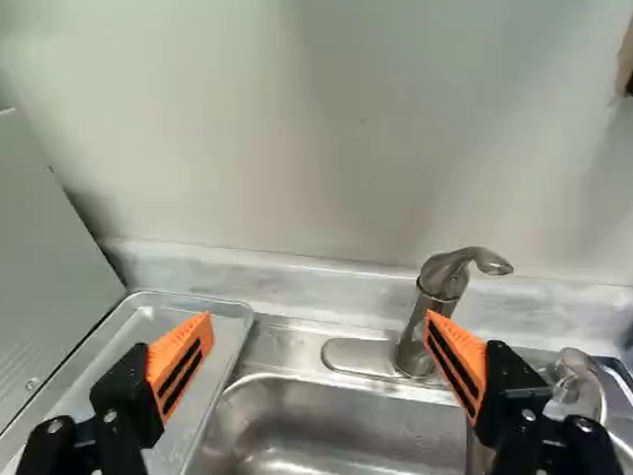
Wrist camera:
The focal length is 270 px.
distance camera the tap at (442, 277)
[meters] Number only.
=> 0.252
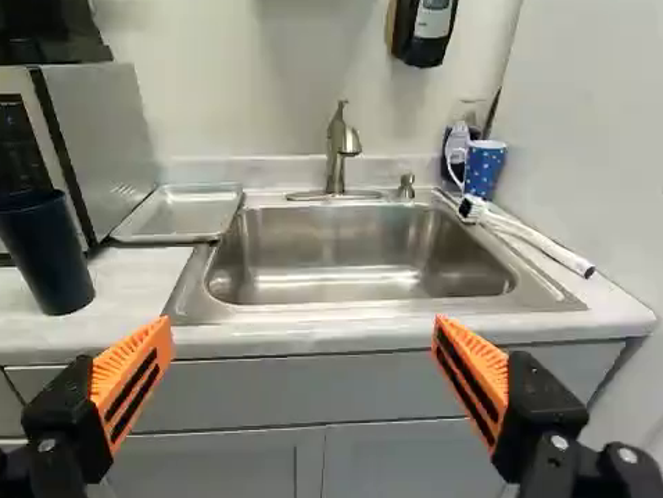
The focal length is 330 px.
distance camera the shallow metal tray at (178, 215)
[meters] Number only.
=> 0.694
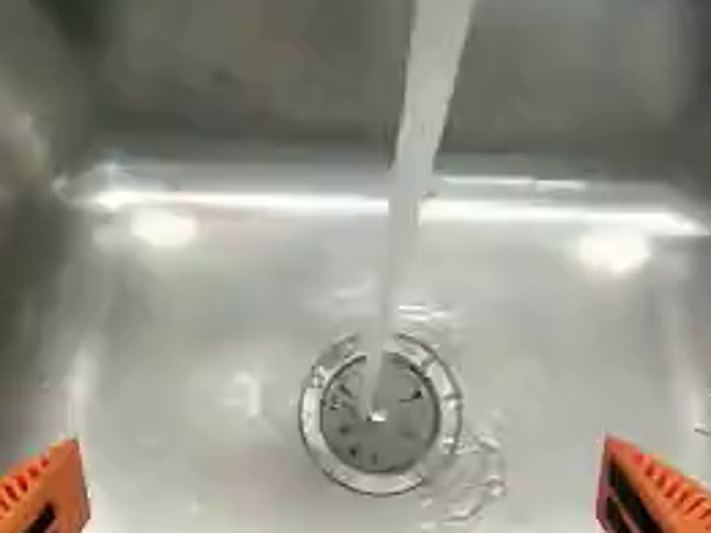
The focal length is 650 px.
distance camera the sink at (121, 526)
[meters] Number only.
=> 0.405
